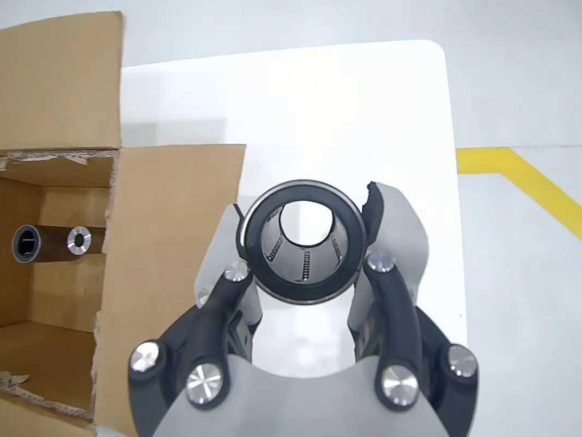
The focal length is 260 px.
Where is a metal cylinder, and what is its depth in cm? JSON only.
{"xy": [34, 245], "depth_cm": 31.5}
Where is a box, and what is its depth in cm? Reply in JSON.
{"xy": [58, 330], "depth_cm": 35.5}
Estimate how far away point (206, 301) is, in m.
0.084
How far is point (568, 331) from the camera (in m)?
0.790
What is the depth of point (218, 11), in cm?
118.6
